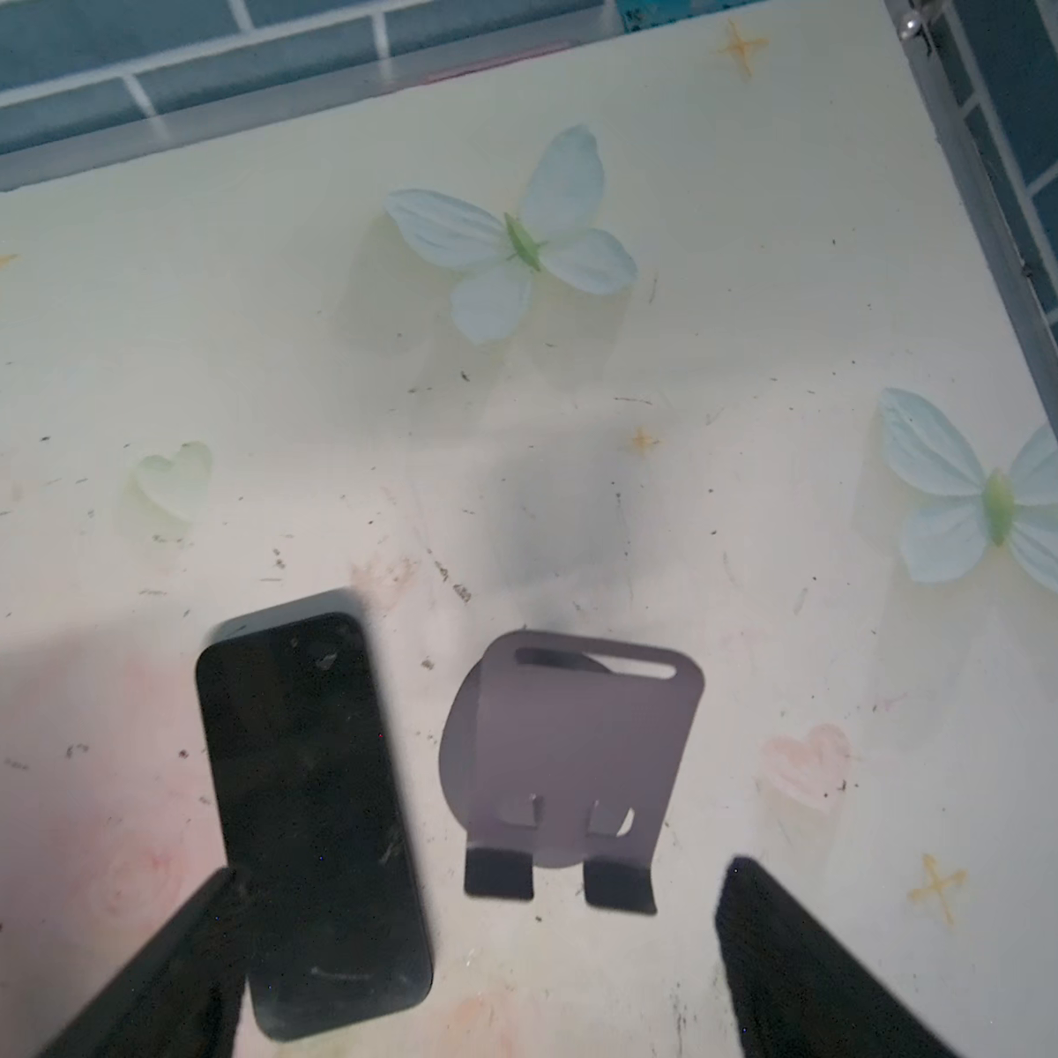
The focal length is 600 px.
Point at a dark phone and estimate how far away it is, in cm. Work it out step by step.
Pixel: (300, 762)
Endpoints: (225, 844), (399, 807)
Apparent span = √((399 − 225)² + (844 − 807)²) = 178 px
Actual span ≈ 7.1 cm
Distance = focal length × actual span / apparent span = 600 × 7.1 / 178 = 23.9 cm
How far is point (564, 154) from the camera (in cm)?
29.1
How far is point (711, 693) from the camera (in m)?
0.256
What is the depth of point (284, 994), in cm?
23.5
